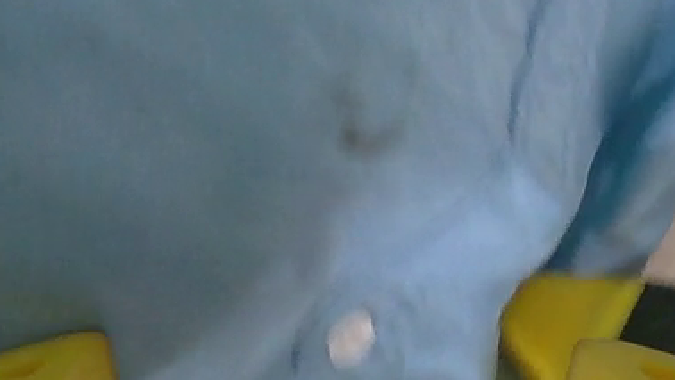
(1) If the gripper's fingertips can travel only 1.2in, is the blue cloth at (227, 18) out of reach?
[A] No [B] Yes
Solution: B
(2) What horizontal direction, left or right, takes the white button at (358, 339) to the blue cloth at (227, 18) in this picture?
[A] left [B] right
Solution: A
(3) Moving the gripper 2in ahead, are its fingertips left short of the white button at (358, 339)?
[A] Yes [B] No
Solution: B
